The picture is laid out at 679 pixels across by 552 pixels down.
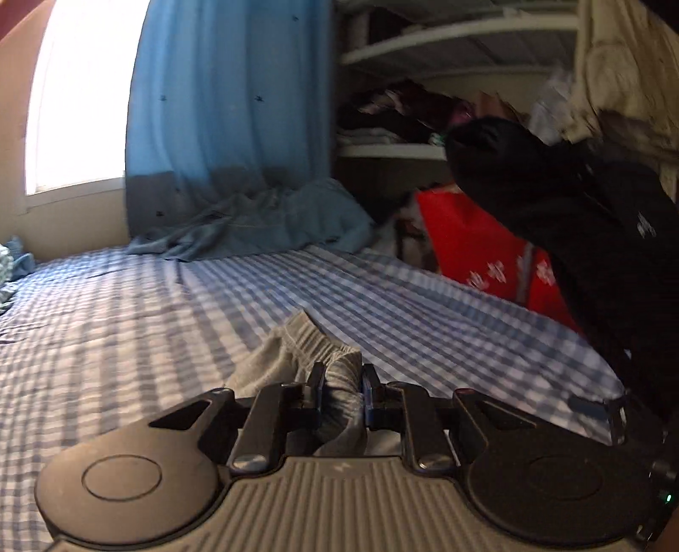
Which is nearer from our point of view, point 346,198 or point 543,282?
point 543,282

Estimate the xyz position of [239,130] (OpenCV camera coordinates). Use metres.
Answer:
(-0.453, -0.713, 1.188)

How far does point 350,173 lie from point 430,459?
1.596 m

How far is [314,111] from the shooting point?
125.1 centimetres

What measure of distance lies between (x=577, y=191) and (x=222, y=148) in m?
1.293

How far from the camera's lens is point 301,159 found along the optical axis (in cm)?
135.2

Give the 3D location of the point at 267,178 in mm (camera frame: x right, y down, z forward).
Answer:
(-351, -530, 1343)

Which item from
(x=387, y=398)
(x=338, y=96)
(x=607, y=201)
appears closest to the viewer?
(x=387, y=398)

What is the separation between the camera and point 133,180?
0.972 m

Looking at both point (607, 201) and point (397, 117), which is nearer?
point (607, 201)

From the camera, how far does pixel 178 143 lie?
1061mm

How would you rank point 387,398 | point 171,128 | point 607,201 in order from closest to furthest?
1. point 387,398
2. point 607,201
3. point 171,128

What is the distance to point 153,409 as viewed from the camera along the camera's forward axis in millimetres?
328

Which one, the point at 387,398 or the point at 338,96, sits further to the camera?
the point at 338,96

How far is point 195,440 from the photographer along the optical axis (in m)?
0.065

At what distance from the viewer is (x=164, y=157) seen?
1.063 m

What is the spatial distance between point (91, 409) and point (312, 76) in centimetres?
146.4

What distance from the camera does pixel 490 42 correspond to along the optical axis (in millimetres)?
798

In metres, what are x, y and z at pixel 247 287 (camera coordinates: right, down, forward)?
(-0.226, -0.015, 0.713)

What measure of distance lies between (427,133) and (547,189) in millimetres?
722

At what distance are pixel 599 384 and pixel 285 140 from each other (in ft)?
4.738

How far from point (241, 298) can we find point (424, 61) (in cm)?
130.7

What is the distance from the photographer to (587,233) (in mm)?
401
